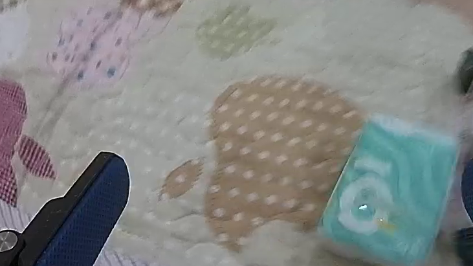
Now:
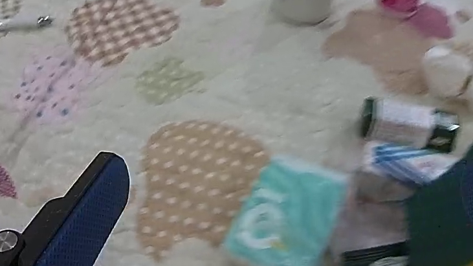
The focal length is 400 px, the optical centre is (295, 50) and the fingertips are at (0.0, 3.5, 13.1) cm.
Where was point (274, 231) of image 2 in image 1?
[380, 208]
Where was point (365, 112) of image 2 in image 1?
[466, 65]
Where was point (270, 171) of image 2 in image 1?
[369, 135]
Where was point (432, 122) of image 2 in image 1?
out of view
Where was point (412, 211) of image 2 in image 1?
out of view
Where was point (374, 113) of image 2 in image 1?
out of view
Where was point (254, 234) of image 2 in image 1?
[357, 214]
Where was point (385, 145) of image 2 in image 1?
out of view
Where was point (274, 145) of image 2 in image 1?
[366, 104]
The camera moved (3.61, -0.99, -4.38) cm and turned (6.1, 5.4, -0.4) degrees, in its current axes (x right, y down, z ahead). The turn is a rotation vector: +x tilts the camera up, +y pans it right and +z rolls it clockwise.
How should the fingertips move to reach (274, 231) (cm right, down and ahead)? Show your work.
Match in image 1: (380, 208)
Lens distortion: too large to triangulate
Depth by eye ≈ 20.8 cm
Right of the camera ≈ -1.2 cm
Down from the camera ≈ 10.1 cm
From the fingertips = (right, down, depth) − fingertips = (-1.2, 10.1, 20.8) − (0.0, 3.5, 13.1) = (-1.2, 6.6, 7.7) cm
Would the fingertips close on that exact spot? no
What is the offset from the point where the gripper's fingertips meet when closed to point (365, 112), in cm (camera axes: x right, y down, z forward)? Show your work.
Match in image 1: (466, 65)
Lens distortion: too large to triangulate
Depth by eye ≈ 29.1 cm
Right of the camera = (x − centre x) × depth / focal length = (365 − 295) × 29.1 / 400 = 5.1 cm
Down from the camera = (y − centre y) × depth / focal length = (112 − 50) × 29.1 / 400 = 4.5 cm
From the fingertips = (right, down, depth) − fingertips = (5.1, 4.5, 29.1) − (0.0, 3.5, 13.1) = (5.1, 1.0, 16.0) cm
Would the fingertips close on that exact spot? no
